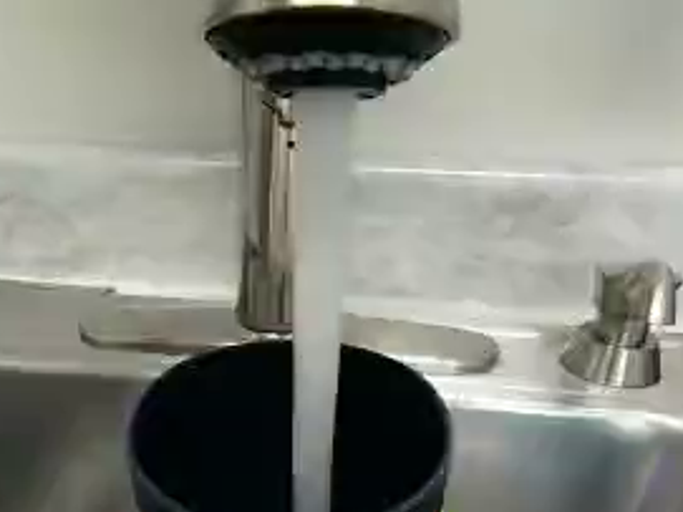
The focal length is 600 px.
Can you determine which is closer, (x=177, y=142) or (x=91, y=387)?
(x=91, y=387)

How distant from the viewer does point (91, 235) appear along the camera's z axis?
17.79 inches

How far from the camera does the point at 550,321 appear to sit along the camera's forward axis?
16.75 inches

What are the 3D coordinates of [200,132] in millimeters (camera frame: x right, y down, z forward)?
(-101, -84, 455)

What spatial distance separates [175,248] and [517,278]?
24.3 centimetres

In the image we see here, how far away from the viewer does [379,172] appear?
43.1cm

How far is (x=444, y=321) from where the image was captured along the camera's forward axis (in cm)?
42.4

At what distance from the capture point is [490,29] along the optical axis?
42.5cm

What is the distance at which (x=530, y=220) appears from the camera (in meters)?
0.426

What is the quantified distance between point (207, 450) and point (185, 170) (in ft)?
1.065

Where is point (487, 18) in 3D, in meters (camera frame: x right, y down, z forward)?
(0.086, -0.137, 0.424)

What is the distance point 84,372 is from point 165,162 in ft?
0.539

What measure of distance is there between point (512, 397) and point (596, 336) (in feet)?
0.215

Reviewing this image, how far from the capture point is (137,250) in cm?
45.2

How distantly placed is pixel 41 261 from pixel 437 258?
29.6 cm

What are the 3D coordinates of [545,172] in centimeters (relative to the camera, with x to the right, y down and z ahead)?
(12.8, -4.8, 42.4)

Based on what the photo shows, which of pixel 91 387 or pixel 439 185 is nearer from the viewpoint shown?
pixel 91 387

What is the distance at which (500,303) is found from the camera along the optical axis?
0.438 meters

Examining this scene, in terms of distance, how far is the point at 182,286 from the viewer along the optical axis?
45.3cm

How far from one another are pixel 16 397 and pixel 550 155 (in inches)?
14.93
